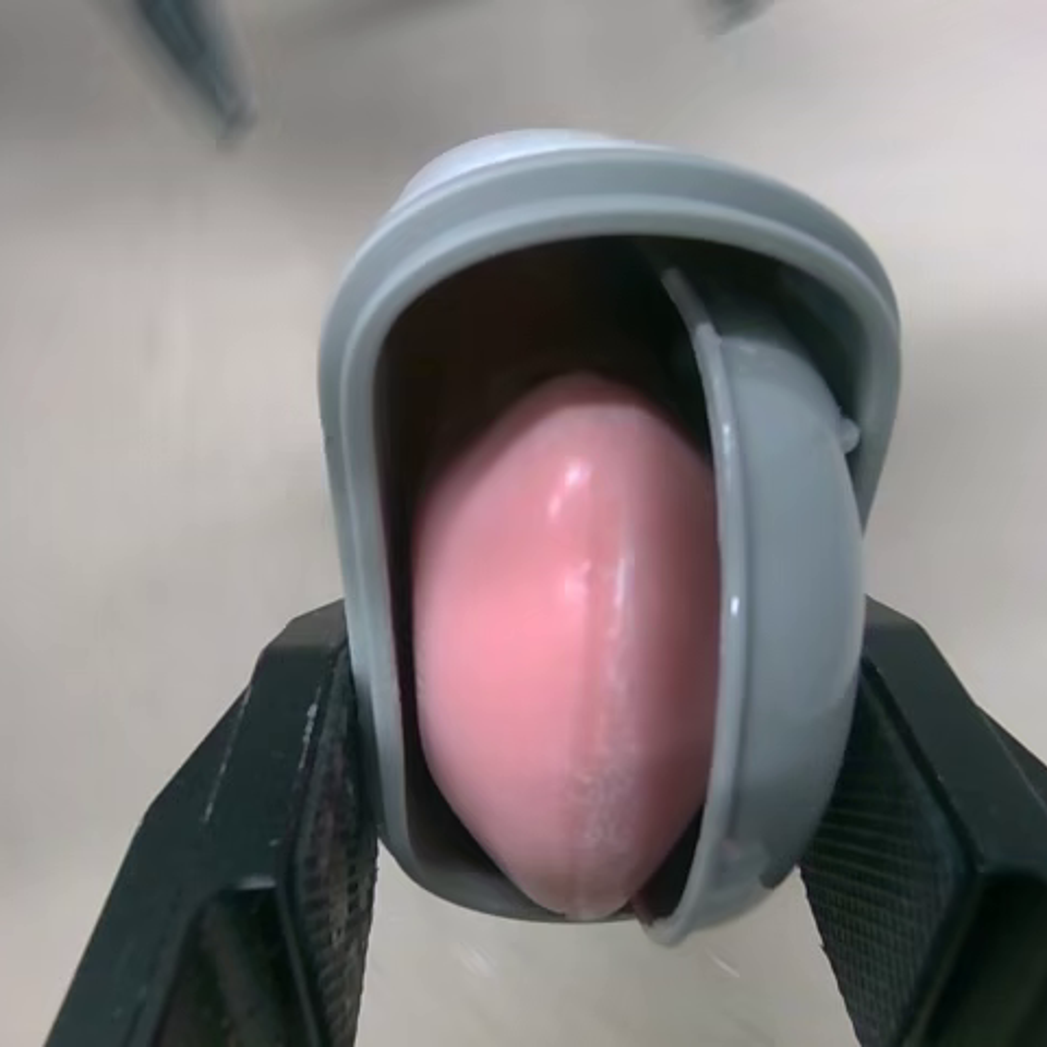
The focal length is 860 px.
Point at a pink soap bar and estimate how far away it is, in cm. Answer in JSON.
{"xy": [566, 544], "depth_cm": 5.8}
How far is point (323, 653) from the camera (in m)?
0.070
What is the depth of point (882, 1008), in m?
0.065
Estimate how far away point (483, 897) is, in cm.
7.5
